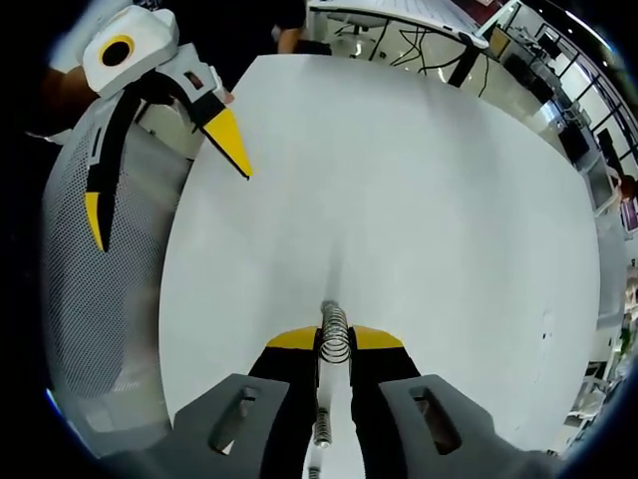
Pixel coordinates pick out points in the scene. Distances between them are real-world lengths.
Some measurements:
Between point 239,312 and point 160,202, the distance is 0.173 meters.
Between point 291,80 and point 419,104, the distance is 0.213 meters.
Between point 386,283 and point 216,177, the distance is 0.226 meters.
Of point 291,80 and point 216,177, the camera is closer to point 216,177.
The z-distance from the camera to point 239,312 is 0.186 meters.
